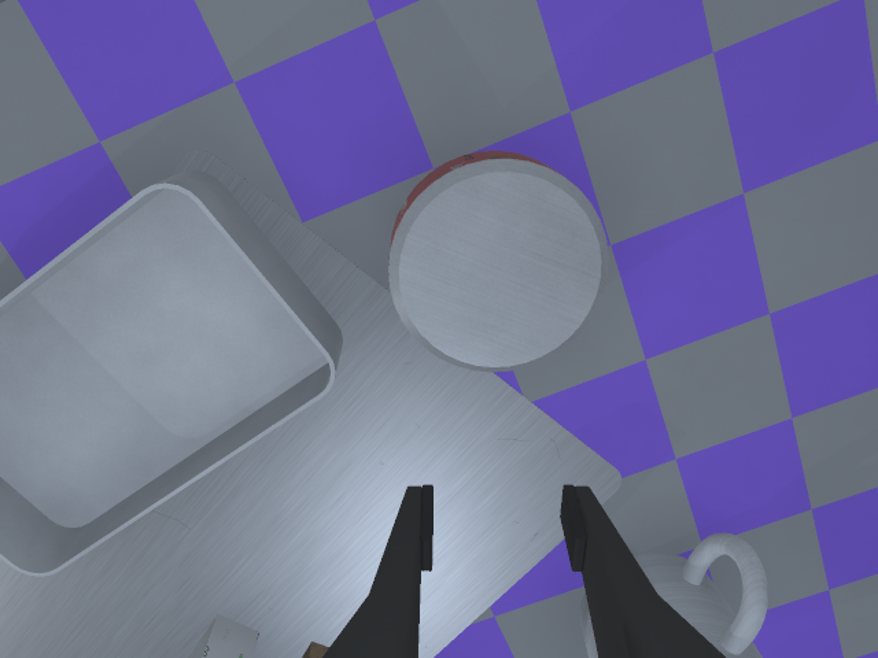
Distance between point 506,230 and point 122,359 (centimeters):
18
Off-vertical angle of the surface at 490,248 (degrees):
90
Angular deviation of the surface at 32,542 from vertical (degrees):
0
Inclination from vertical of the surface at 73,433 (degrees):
90
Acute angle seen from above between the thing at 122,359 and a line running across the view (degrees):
35
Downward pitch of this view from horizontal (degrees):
68
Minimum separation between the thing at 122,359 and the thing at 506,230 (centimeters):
3
